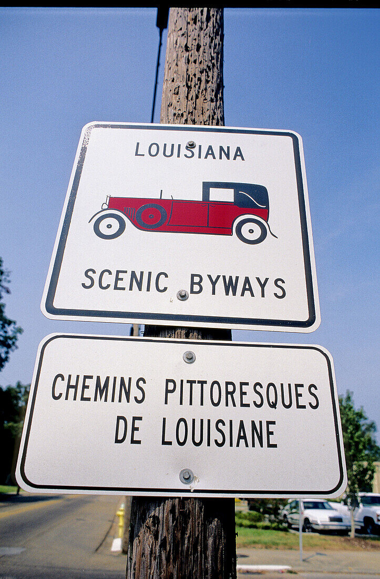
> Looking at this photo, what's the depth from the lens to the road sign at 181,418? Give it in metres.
About 0.849 metres from the camera.
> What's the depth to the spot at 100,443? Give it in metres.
Somewhere near 0.833 metres.
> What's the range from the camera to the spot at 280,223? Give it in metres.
It's roughly 1.034 metres from the lens.
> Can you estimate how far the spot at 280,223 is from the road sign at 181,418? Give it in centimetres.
I'd say 48.3 centimetres.
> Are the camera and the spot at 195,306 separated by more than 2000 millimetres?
Nope
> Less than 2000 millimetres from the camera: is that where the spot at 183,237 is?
Yep
